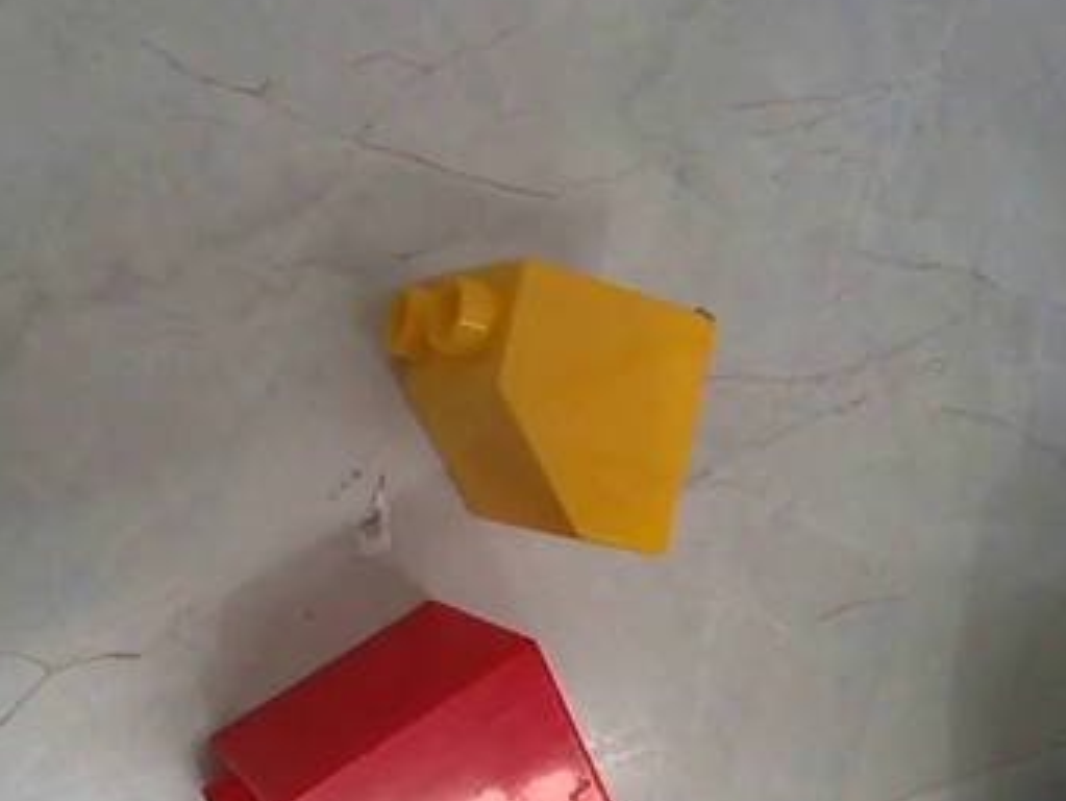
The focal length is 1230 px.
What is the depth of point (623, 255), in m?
0.185
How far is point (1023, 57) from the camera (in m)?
0.212
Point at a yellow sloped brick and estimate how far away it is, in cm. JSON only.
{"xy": [561, 395], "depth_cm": 14.9}
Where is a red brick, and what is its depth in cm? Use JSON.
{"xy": [417, 796], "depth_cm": 14.8}
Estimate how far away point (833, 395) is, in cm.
20.4
